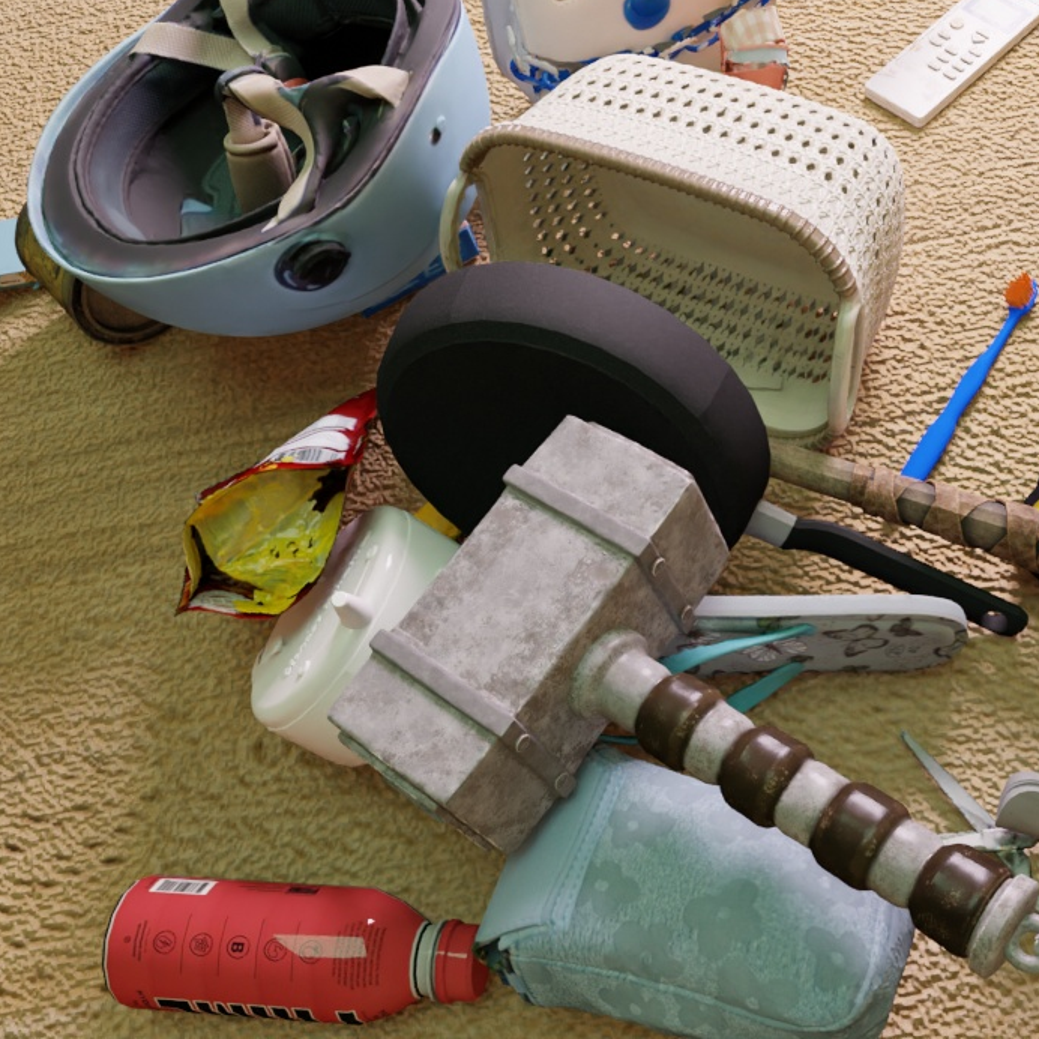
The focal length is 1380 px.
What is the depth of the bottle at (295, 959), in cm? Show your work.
Edge pixels: (104, 947), (489, 969)
Actual span: about 18.3 cm
Span in pixels = sqrt((489 - 104)^2 + (969 - 947)^2) = 386 px
Depth = focal length * actual span / span in pixels = 1380 * 18.3 / 386 = 65.4 cm
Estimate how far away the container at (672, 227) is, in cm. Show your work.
Edge pixels: (473, 138), (860, 385)
Actual span: about 25.7 cm
Span in pixels = sqrt((860 - 473)^2 + (385 - 138)^2) = 459 px
Depth = focal length * actual span / span in pixels = 1380 * 25.7 / 459 = 77.3 cm
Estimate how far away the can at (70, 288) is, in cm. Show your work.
Edge pixels: (16, 219), (157, 336)
Actual span: about 11.7 cm
Span in pixels = sqrt((157 - 16)^2 + (336 - 219)^2) = 183 px
Depth = focal length * actual span / span in pixels = 1380 * 11.7 / 183 = 88.2 cm
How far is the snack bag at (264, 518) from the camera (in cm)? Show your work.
Edge pixels: (372, 390), (178, 611)
Actual span: about 15.8 cm
Span in pixels = sqrt((372 - 178)^2 + (611 - 390)^2) = 294 px
Depth = focal length * actual span / span in pixels = 1380 * 15.8 / 294 = 74.2 cm
